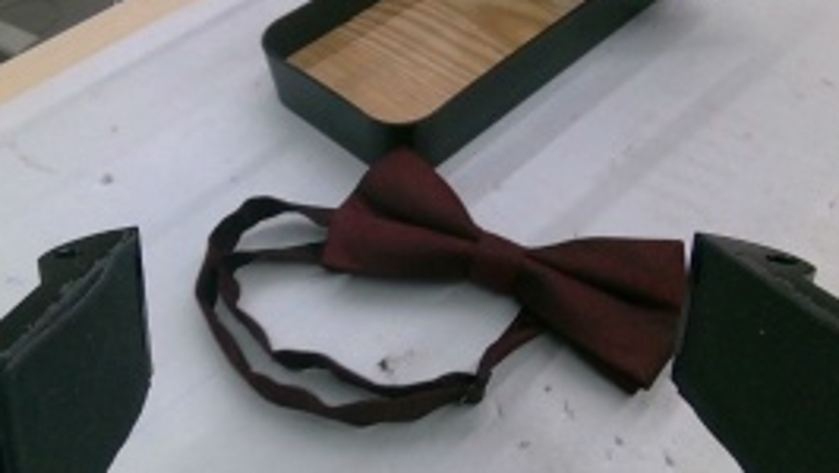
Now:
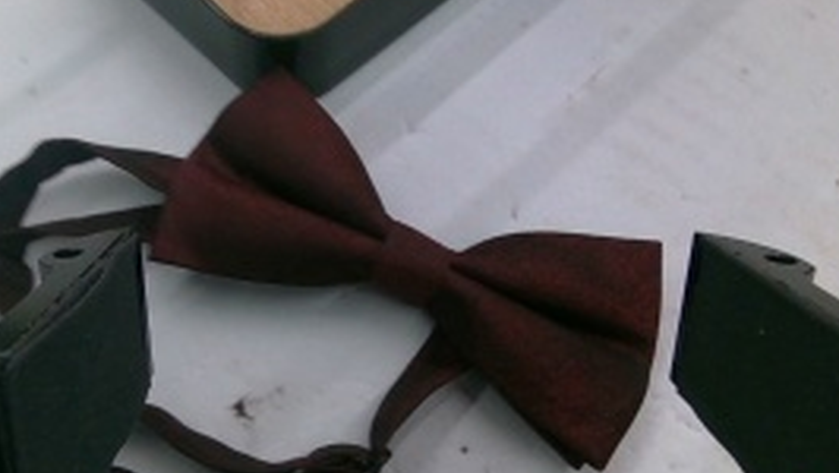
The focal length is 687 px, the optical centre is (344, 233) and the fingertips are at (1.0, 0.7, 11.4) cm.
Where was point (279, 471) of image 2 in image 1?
[411, 388]
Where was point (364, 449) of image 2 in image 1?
[472, 375]
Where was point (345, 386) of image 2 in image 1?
[457, 349]
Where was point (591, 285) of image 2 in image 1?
[631, 268]
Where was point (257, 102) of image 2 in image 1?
[387, 165]
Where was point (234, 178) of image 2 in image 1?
[373, 214]
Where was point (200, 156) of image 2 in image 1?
[350, 203]
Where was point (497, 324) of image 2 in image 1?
[561, 290]
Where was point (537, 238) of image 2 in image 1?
[589, 241]
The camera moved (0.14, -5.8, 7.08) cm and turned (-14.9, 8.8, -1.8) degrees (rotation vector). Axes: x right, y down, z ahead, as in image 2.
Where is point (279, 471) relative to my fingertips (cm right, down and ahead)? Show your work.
In image 1: (411, 388)
Lens distortion: small
Without the rotation = (411, 388) rotated by (14.9, -8.8, 1.8) degrees = (302, 207)
Shift in y = 207 − 471 = -264 px
Pixels from centre = 207 − 233 = -26 px
Depth = (focal length × move down − pixels from centre × move ahead) / shift = (687 × (-5.8) − (-26) × 7.08) / (-264) = (-3984.6 − (-184.08)) / (-264) = -3800.52 / (-264) = 14.4 cm
Right of the camera = (x − centre x) × depth / focal length = (279 − 344) × 14.4 / 687 = -1.4 cm
Down from the camera = (y − centre y) × depth / focal length = (471 − 233) × 14.4 / 687 = 5.0 cm
From the fingertips = (right, down, depth) − fingertips = (-1.4, 5.0, 14.4) − (1.0, 0.7, 11.4) = (-2.4, 4.3, 3.0) cm
Between the fingers? no
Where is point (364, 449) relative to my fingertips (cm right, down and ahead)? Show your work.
In image 1: (472, 375)
Lens distortion: small
Without the rotation = (472, 375) rotated by (14.9, -8.8, 1.8) degrees = (361, 195)
Shift in y = 195 − 449 = -254 px
Pixels from centre = 195 − 233 = -38 px
Depth = (focal length × move down − pixels from centre × move ahead) / shift = (687 × (-5.8) − (-38) × 7.08) / (-254) = (-3984.6 − (-269.04)) / (-254) = -3715.56 / (-254) = 14.6 cm
Right of the camera = (x − centre x) × depth / focal length = (364 − 344) × 14.6 / 687 = 0.4 cm
Down from the camera = (y − centre y) × depth / focal length = (449 − 233) × 14.6 / 687 = 4.6 cm
From the fingertips = (right, down, depth) − fingertips = (0.4, 4.6, 14.6) − (1.0, 0.7, 11.4) = (-0.6, 3.9, 3.2) cm
Between the fingers? no
